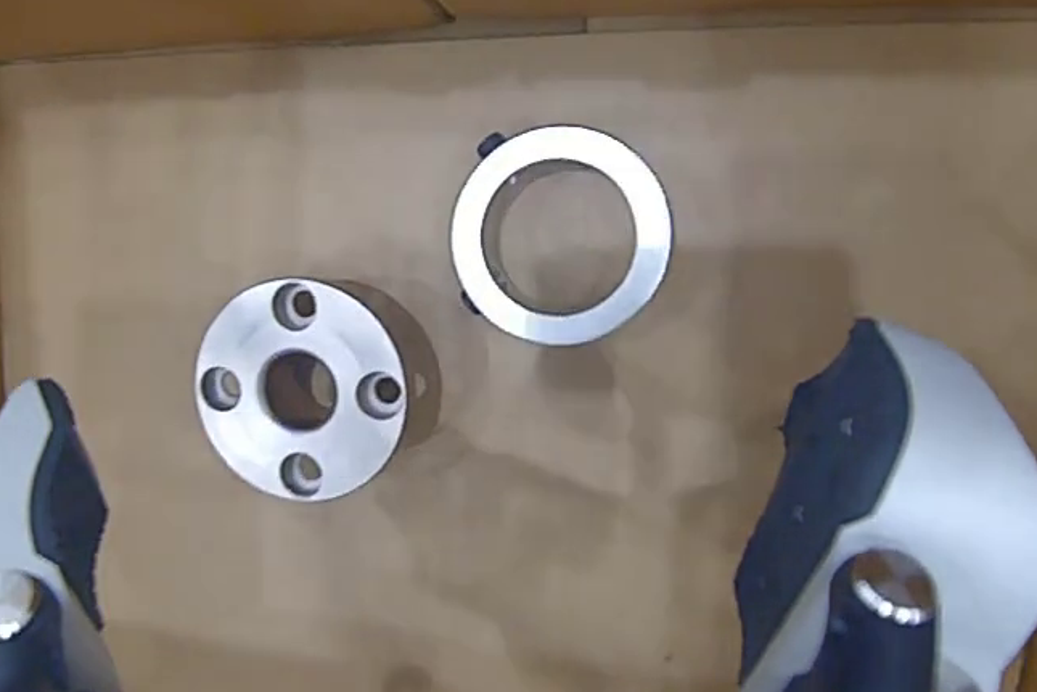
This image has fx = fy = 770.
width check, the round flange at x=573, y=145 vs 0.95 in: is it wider Yes.
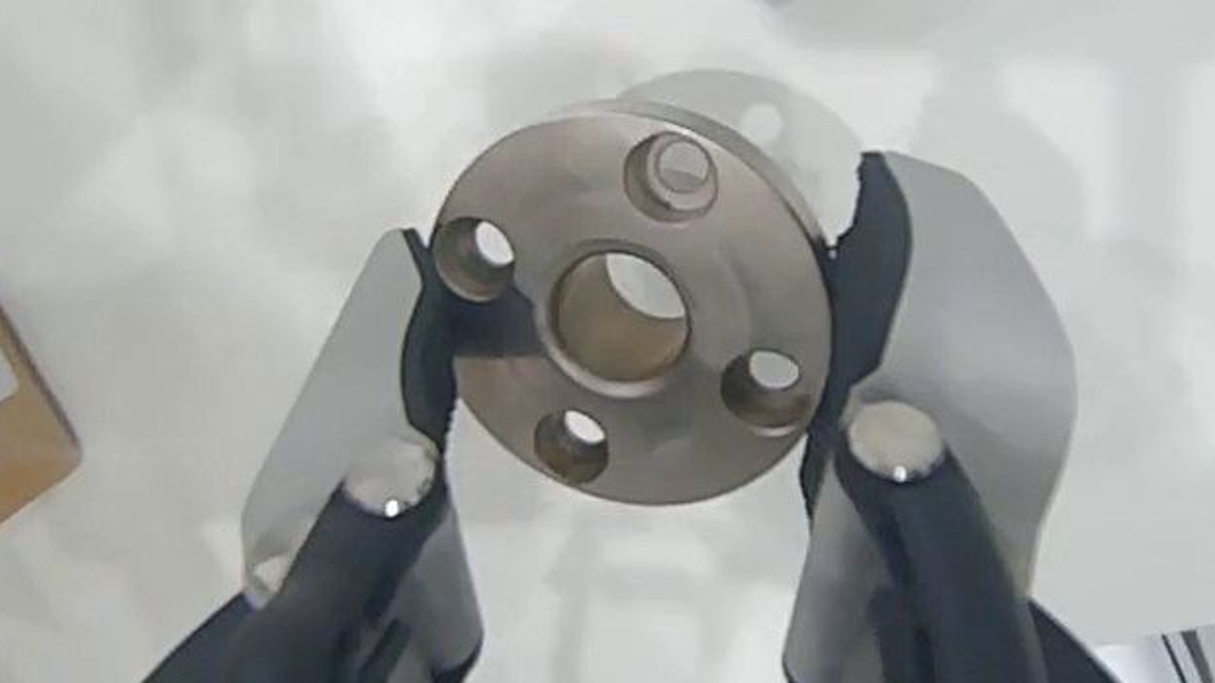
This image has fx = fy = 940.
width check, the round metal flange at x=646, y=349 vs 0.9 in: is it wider Yes.
